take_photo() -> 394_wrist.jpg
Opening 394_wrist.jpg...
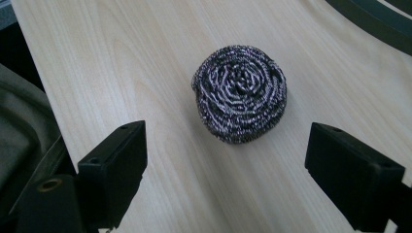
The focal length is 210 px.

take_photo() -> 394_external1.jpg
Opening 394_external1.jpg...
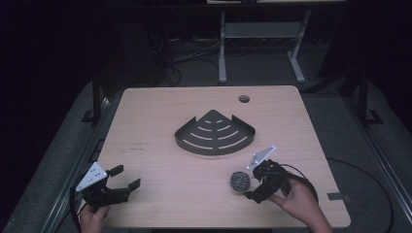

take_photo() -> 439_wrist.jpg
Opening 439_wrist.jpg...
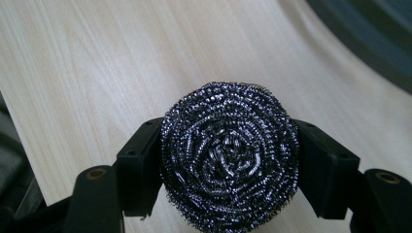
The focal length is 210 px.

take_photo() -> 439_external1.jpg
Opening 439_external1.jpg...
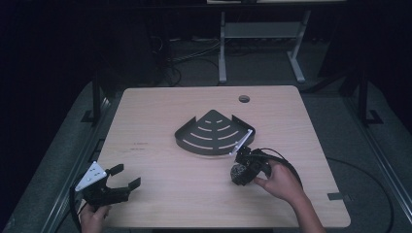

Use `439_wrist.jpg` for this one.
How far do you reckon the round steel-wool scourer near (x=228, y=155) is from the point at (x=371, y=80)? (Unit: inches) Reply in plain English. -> The direct distance between the round steel-wool scourer near (x=228, y=155) and the point at (x=371, y=80) works out to 5.0 in.
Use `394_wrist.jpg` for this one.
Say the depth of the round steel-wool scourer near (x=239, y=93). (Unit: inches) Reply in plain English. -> The distance from the camera to the round steel-wool scourer near (x=239, y=93) is 4.8 in.
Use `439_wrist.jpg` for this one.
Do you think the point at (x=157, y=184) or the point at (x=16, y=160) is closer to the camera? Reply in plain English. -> In the comparison between the point at (x=157, y=184) and the point at (x=16, y=160), the closer to the camera is the point at (x=157, y=184).
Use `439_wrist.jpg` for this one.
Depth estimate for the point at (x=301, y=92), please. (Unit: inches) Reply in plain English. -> The image puts the point at (x=301, y=92) at a depth of 5.7 in.
